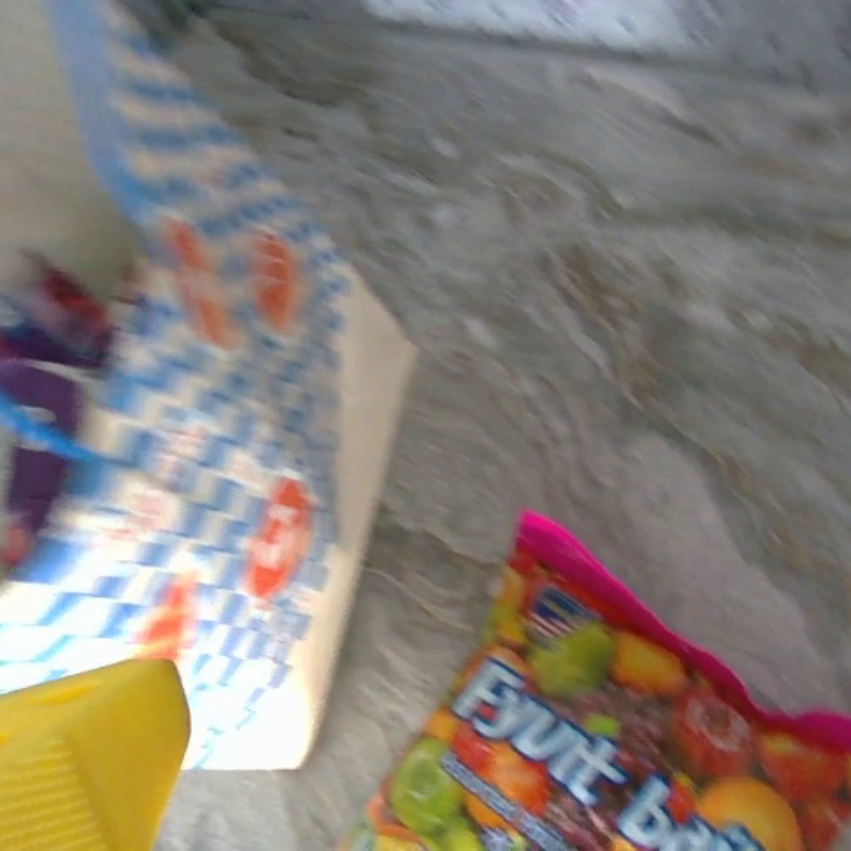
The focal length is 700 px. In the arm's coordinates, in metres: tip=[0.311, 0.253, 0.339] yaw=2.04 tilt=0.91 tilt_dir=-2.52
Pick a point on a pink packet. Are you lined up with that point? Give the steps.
Pink packet: pixel (607, 745)
Going straight down, the gripper lands at: (637, 736)
Gap right in the image ≈ -0.014 m
Gap up in the image ≈ -0.004 m
Image right, in the arm's axes = (cos(yaw), sin(yaw)) = (cos(2.04), sin(2.04)) = (-0.452, 0.892)
Image up, in the arm's axes = (-sin(yaw), cos(yaw)) = (-0.892, -0.452)
Move = gap right × image right + gap up × image up = -0.014 × (-0.452, 0.892) + (-0.004) × (-0.892, -0.452) = (0.010, -0.011) m
Goal = tip + move = (0.311, 0.253) + (0.010, -0.011) = (0.321, 0.242) m
Length of the move = √(0.010² + (-0.011)²) = 0.015 m
Lined up (within 0.02 m)? 0.015 < 0.02, so yes
